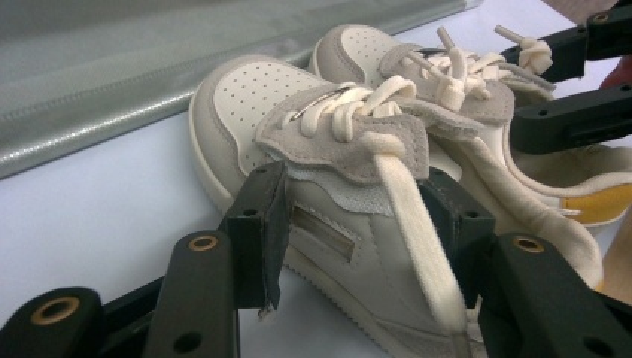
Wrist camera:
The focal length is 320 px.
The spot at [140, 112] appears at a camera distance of 15 cm.
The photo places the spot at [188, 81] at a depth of 17 cm.
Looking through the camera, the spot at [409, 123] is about 9 cm away.
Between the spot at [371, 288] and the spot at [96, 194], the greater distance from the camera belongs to the spot at [96, 194].
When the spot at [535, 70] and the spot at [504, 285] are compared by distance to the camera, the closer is the spot at [504, 285].
